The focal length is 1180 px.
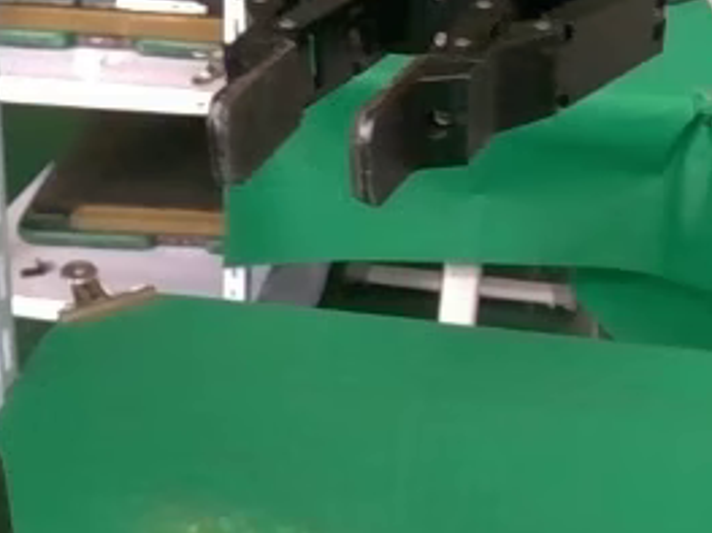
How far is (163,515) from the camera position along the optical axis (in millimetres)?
617

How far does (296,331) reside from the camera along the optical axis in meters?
0.792

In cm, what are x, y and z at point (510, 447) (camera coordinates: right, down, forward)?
(9.1, 10.9, 69.8)

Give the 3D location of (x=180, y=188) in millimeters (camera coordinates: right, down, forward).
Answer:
(-292, -125, 1953)

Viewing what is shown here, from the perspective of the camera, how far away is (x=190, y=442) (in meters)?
0.677

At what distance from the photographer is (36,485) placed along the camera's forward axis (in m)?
0.629

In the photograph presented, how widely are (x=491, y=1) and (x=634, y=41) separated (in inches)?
1.78

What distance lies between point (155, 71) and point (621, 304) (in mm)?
675

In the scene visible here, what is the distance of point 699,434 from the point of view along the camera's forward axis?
0.730m

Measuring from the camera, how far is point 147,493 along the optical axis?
63.1 cm

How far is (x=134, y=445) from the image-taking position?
0.669 metres

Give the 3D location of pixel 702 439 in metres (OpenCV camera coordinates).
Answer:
(0.210, 0.107, 0.722)

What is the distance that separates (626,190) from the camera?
1.376 metres

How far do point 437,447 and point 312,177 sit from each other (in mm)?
731

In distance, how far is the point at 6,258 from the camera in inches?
27.33
